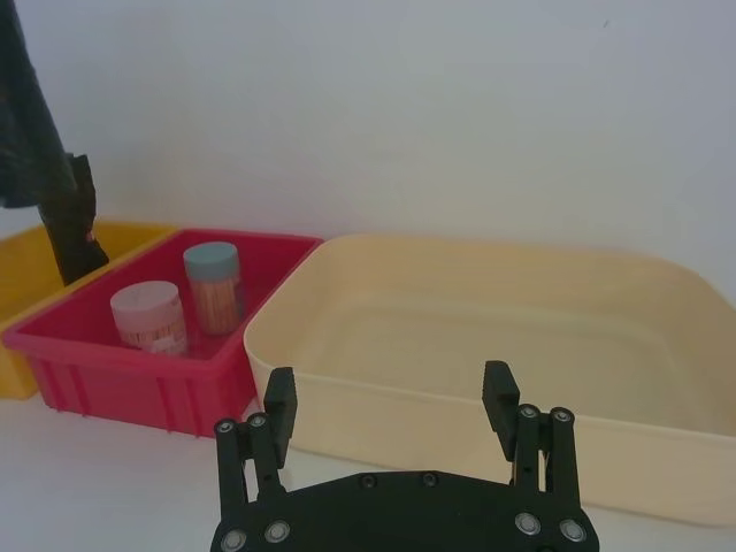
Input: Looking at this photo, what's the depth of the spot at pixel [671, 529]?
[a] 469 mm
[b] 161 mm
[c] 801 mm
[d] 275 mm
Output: d
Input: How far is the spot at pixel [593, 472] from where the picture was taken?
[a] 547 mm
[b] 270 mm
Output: b
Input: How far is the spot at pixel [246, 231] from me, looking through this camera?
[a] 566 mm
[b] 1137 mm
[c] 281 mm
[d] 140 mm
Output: a
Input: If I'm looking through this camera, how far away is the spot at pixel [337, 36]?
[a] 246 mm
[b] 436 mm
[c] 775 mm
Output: b
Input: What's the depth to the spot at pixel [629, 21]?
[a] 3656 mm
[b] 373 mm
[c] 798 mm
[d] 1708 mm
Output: b
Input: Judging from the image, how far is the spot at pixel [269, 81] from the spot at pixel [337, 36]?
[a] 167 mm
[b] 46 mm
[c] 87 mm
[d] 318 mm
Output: c
